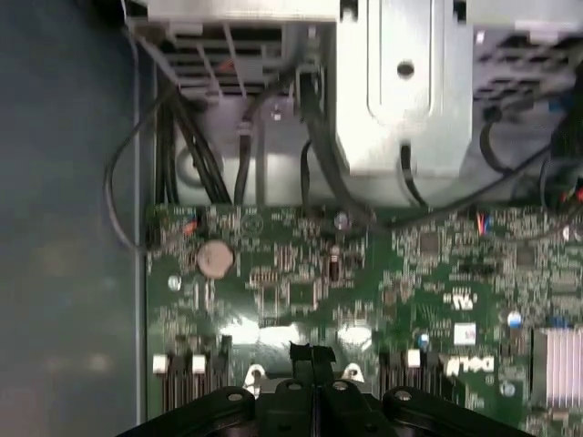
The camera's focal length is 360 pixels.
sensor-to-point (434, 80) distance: 0.126m
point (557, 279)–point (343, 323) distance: 0.132m
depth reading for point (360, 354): 0.213m
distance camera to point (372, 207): 0.212m
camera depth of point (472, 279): 0.214m
